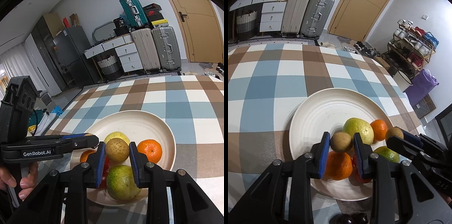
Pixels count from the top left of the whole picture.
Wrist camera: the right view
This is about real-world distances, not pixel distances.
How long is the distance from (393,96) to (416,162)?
28.5cm

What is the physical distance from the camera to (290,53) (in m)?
0.252

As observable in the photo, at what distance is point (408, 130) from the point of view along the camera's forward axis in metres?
0.269

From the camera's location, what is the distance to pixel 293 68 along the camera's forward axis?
22.4 cm

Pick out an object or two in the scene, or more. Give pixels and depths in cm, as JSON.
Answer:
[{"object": "white plate", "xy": [317, 117], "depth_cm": 17.3}, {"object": "shoe rack", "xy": [414, 50], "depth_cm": 98.8}, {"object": "yellow-green guava", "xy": [358, 128], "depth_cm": 14.1}, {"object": "green citrus", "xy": [388, 154], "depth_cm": 13.6}, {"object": "small brown round fruit", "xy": [341, 142], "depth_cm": 11.0}]

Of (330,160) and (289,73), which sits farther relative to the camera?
(289,73)

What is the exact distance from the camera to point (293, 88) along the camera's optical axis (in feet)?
0.637

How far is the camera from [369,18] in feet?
5.029

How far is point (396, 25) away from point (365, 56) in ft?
3.317

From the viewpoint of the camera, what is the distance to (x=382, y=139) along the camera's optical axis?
0.583 ft

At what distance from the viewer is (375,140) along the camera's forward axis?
18.2cm

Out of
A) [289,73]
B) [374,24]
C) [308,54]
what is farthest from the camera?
[374,24]

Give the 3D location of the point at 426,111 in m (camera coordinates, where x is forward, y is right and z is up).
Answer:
(1.094, 1.189, -0.003)

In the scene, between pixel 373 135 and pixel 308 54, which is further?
pixel 308 54

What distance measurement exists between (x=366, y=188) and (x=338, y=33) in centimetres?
239.9

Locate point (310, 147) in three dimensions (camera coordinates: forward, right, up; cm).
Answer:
(14.4, -4.3, -5.2)

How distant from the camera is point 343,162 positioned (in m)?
0.117

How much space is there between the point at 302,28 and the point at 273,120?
1.612 metres
